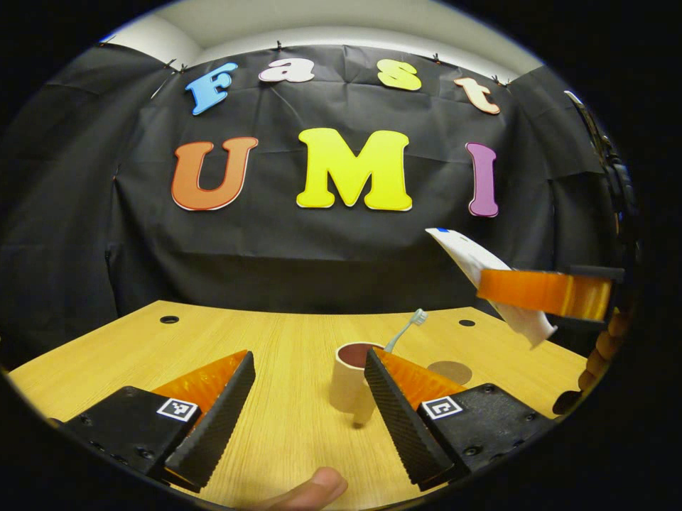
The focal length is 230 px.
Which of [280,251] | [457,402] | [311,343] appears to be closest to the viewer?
[457,402]

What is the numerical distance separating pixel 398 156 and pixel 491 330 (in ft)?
2.13

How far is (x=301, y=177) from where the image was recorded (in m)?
0.62

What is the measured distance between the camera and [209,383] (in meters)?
0.08

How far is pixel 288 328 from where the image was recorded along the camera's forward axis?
50.6cm

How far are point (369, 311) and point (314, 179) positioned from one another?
0.47 m

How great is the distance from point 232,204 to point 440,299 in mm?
732

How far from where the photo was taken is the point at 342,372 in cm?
23.3

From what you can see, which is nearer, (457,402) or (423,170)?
(457,402)

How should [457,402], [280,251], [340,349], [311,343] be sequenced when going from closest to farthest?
[457,402]
[340,349]
[311,343]
[280,251]

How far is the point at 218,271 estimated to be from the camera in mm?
587

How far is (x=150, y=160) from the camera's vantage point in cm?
52.1

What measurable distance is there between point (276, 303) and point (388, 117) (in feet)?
2.62

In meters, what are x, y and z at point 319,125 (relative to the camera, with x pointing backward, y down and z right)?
(-0.625, -0.478, -0.055)

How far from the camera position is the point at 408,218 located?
65.6 centimetres

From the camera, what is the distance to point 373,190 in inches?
25.23

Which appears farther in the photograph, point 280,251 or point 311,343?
point 280,251

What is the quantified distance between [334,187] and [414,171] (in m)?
0.27

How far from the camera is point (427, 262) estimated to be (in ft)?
2.21

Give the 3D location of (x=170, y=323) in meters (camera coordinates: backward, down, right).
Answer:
(-0.413, 0.190, -0.407)

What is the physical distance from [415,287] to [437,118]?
740 millimetres

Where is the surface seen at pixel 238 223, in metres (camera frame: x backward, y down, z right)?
(-0.589, -0.106, -0.287)

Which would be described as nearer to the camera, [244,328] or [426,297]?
[244,328]
